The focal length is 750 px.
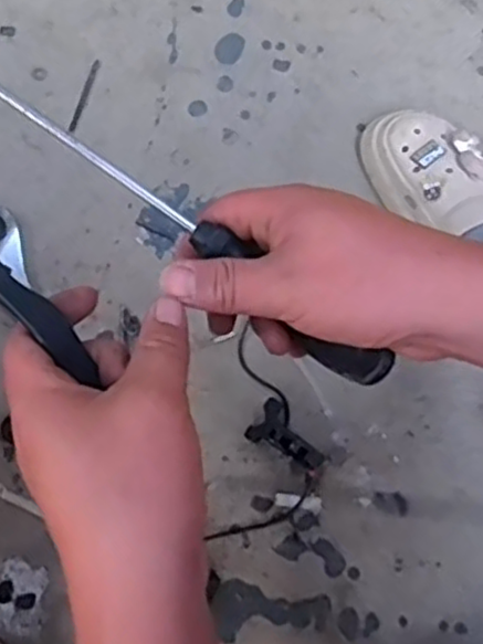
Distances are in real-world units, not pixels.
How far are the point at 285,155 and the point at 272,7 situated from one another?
0.19m

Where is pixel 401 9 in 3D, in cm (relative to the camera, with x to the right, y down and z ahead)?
(20.0, -38.7, 89.7)

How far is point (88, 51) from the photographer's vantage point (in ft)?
2.74

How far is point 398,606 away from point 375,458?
13.9cm

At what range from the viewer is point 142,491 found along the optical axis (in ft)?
0.94

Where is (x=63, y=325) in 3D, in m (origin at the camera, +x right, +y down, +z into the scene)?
(-0.082, 0.001, 0.345)

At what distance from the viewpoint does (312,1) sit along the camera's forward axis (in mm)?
880

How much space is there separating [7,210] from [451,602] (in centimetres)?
61.2

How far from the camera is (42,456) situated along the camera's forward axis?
30.2cm

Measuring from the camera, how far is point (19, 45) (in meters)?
0.83

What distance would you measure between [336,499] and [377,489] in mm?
44

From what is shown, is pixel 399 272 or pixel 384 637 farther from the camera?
pixel 384 637

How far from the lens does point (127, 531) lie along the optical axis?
11.11 inches

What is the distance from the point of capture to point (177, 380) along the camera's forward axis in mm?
320

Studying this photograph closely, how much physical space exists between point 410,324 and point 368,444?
21.29 inches

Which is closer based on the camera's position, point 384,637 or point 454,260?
point 454,260

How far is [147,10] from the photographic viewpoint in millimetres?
852

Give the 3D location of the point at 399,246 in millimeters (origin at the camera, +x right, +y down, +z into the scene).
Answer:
(65, -33, 320)

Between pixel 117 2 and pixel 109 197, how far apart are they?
24.5 cm

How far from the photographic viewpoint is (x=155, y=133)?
0.85 meters
